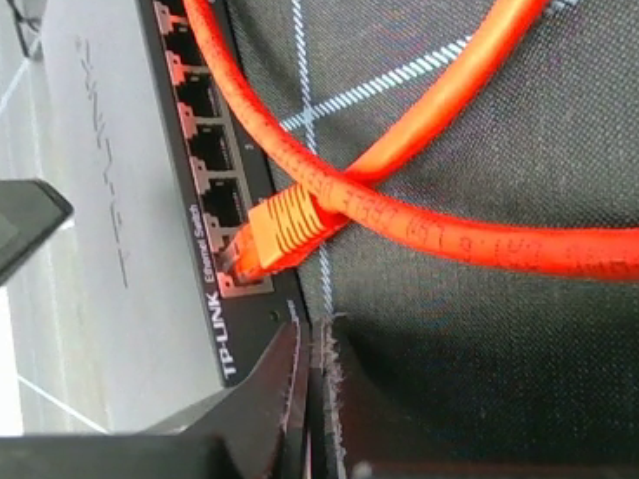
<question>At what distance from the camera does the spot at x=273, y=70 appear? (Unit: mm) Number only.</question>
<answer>165</answer>
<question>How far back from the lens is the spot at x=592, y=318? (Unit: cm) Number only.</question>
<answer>9.4</answer>
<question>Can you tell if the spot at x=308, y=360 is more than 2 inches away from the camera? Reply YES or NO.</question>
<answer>YES.</answer>
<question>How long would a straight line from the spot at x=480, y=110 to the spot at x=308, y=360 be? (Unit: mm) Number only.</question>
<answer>55</answer>
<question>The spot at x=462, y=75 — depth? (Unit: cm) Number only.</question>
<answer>10.3</answer>
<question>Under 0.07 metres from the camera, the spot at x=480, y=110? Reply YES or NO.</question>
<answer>NO.</answer>
